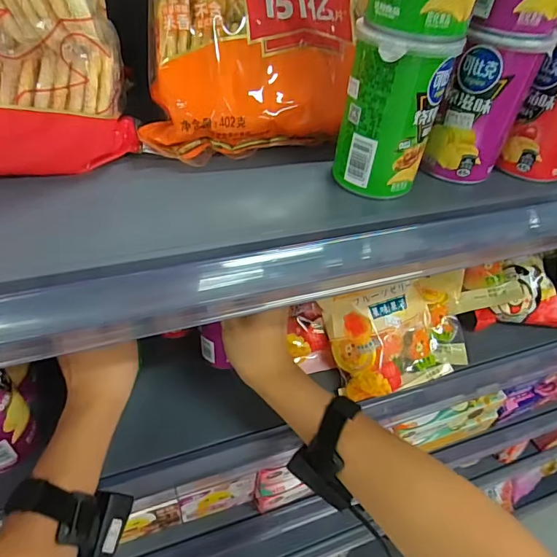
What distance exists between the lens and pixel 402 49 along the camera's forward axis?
26.3 cm

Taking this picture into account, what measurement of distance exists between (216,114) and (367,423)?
0.29 meters

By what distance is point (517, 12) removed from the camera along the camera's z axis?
0.28 metres

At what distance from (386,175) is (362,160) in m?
0.02

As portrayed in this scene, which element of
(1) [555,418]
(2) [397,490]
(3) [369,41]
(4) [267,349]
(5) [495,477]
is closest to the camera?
(3) [369,41]

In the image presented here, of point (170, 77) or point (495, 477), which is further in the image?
point (495, 477)

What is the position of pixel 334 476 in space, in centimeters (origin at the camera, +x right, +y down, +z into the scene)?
(5.1, 18.2, 40.0)

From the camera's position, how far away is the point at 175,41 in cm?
32.6

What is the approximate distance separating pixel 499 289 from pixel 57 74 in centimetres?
58.3

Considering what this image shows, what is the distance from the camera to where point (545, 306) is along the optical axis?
0.63 metres

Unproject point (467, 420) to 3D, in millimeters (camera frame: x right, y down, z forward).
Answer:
(334, 251, 771)

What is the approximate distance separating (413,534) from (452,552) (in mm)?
31

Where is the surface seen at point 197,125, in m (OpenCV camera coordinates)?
(-0.062, -0.117, 0.333)

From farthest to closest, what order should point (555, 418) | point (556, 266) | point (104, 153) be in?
point (555, 418)
point (556, 266)
point (104, 153)

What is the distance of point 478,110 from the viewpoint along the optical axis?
0.33 m

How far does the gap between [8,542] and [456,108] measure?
45.0cm

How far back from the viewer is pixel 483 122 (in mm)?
346

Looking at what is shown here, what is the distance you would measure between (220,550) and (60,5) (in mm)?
1006

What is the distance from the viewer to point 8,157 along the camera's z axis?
0.986 ft

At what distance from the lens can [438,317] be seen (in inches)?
23.17

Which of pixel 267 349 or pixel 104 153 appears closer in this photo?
pixel 104 153

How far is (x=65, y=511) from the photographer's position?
32.8cm
